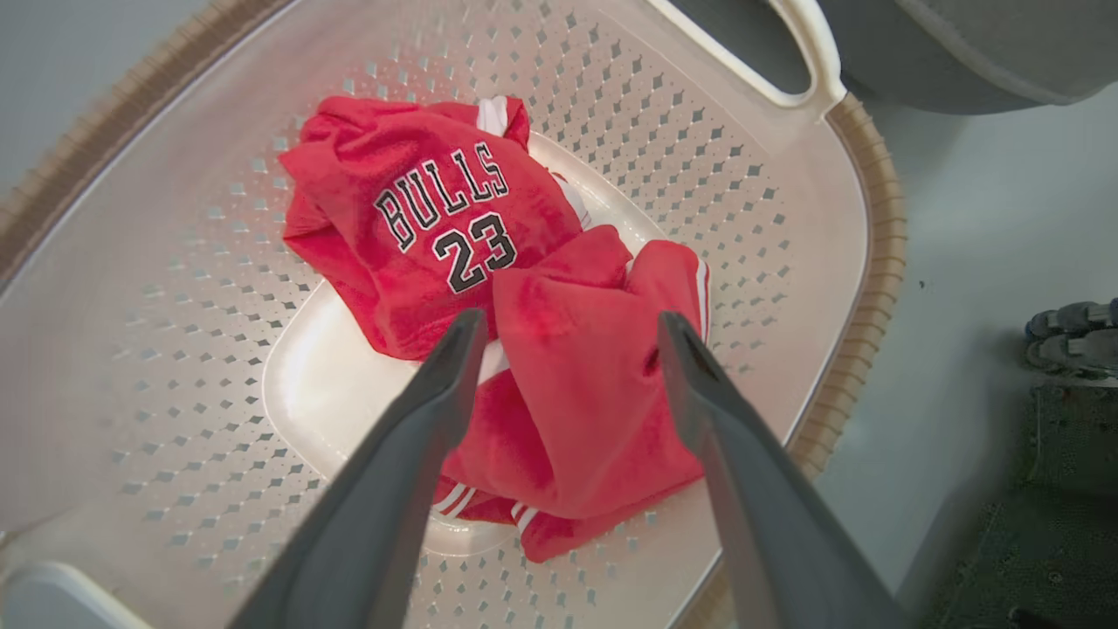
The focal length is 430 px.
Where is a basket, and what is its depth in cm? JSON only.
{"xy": [169, 448], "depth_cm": 15.8}
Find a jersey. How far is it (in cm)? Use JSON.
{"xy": [429, 208], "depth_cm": 18.1}
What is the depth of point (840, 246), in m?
0.181
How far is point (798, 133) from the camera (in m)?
0.182
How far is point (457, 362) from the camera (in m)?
0.088
